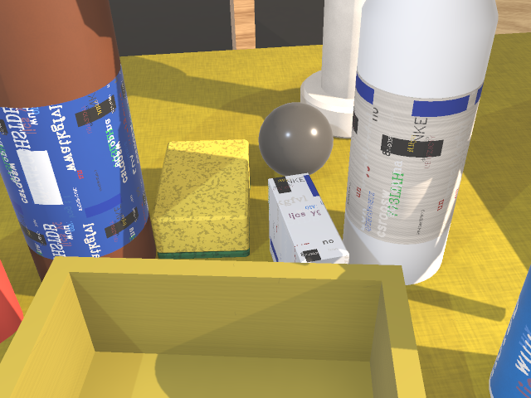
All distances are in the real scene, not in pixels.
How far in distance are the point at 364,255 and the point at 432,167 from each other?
0.293 feet

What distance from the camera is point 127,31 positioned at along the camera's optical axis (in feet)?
10.431

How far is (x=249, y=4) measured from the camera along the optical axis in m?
1.525

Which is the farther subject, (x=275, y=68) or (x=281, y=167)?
(x=275, y=68)

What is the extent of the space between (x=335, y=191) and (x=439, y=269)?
0.392 feet

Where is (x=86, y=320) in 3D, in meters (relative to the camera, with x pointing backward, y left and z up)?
(-0.345, 0.109, -0.074)

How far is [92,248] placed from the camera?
0.374 metres

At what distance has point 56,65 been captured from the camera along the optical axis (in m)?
0.298

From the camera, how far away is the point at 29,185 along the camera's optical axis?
34.0cm

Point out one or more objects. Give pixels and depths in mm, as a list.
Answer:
- sponge (203, 201): 425 mm

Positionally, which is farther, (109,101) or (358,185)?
(358,185)

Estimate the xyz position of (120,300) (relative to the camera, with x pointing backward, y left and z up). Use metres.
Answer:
(-0.332, 0.085, -0.060)

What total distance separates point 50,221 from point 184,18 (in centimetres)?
317.8

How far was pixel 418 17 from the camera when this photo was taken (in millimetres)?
294

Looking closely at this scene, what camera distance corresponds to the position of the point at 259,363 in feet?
1.160

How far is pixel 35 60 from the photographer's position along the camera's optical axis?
29.2 centimetres

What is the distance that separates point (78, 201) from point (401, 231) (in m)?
0.210

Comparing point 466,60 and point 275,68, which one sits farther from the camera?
point 275,68
